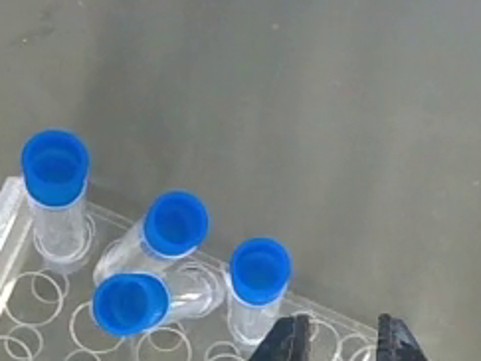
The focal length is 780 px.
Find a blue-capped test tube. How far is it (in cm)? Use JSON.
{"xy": [133, 302], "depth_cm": 15.6}
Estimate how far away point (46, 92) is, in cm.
23.4
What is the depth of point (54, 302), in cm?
23.7
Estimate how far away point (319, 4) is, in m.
0.25
